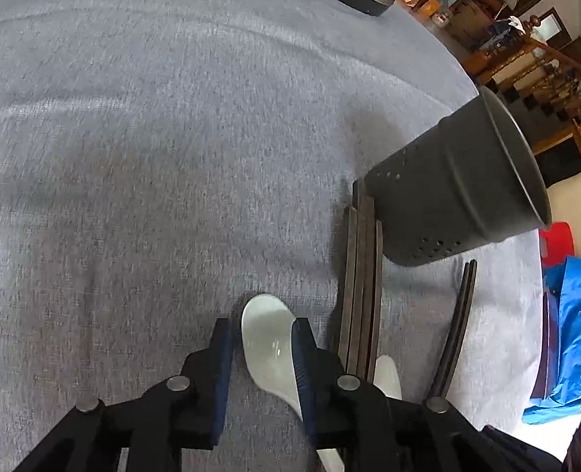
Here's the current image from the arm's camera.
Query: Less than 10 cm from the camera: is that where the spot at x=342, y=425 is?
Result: Yes.
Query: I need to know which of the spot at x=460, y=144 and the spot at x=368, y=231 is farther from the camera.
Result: spot at x=368, y=231
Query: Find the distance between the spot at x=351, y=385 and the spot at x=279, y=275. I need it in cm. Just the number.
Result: 8.1
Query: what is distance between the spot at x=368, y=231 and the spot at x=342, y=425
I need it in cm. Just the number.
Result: 13.0
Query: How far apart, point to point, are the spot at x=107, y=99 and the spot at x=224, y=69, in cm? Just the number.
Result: 8.2
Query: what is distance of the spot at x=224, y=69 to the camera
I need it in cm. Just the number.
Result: 17.8
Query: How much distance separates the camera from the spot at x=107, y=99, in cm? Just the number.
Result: 13.4
